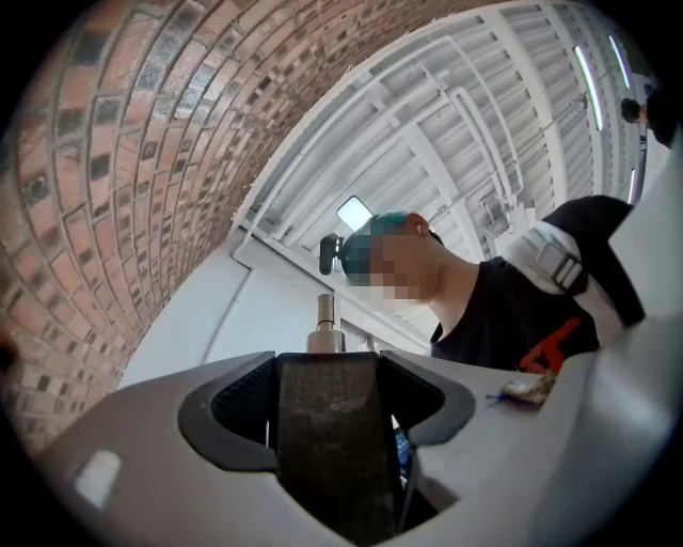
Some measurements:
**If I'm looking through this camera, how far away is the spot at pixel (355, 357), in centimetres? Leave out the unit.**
9.4

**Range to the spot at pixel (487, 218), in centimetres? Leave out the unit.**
156.5

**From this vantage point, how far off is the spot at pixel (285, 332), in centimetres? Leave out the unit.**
122.1

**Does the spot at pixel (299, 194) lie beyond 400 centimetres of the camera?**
no

